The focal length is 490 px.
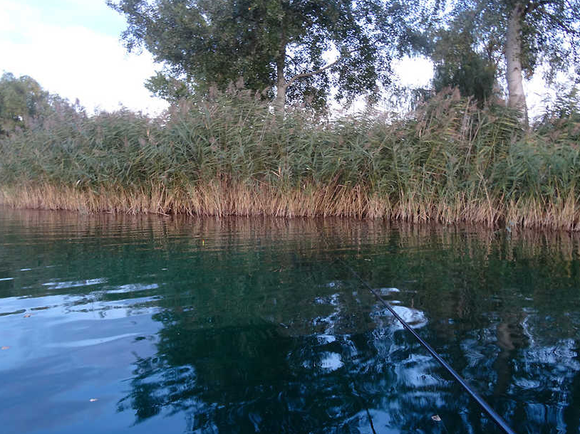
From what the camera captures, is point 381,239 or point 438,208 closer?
point 381,239

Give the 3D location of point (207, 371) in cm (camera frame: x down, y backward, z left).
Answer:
(76, -243, 41)

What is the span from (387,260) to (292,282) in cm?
146

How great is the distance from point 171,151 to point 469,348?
834 cm

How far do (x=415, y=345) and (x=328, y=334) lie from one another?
0.49 metres

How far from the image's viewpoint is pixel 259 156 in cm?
977

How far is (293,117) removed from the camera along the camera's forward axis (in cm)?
1002

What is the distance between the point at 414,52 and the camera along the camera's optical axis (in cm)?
1631

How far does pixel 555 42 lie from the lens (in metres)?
14.1

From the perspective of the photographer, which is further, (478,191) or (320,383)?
(478,191)

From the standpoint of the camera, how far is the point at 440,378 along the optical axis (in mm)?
2347

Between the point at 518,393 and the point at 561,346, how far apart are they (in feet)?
2.55

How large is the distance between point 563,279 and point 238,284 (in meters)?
2.88

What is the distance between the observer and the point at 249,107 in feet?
34.2

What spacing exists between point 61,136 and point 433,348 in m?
11.5

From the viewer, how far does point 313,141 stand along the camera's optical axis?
9573 millimetres

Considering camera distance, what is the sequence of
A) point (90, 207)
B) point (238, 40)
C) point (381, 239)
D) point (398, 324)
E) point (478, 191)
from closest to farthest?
point (398, 324)
point (381, 239)
point (478, 191)
point (90, 207)
point (238, 40)

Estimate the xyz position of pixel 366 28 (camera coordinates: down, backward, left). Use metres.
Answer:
(-6.16, -16.13, -2.49)

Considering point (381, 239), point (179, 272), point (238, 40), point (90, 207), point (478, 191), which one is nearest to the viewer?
point (179, 272)

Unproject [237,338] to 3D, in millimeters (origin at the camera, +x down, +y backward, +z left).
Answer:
(708, -2874, 306)

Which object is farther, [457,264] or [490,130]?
[490,130]

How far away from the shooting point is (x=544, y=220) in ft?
27.9

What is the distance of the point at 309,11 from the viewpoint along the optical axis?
51.3 feet
